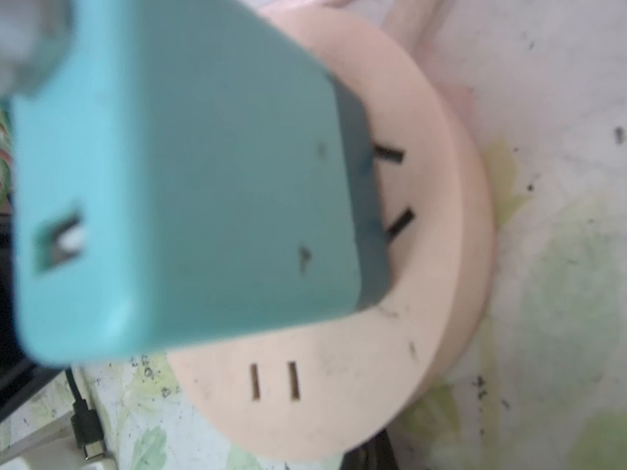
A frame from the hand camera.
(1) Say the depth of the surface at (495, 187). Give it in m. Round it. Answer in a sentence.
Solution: Measured from the camera, the surface at (495, 187) is 0.08 m away.
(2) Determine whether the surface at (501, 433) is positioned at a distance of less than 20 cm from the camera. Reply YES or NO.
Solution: YES
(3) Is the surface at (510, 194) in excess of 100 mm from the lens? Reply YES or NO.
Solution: NO
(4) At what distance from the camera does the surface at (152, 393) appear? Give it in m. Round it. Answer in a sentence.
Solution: Looking through the camera, the surface at (152, 393) is about 0.17 m away.
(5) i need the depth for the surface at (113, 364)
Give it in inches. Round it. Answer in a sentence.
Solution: The camera is separated from the surface at (113, 364) by 8 in.
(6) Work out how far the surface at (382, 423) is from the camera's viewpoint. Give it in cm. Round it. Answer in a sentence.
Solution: From the viewpoint of this photo, the surface at (382, 423) is 6 cm away.
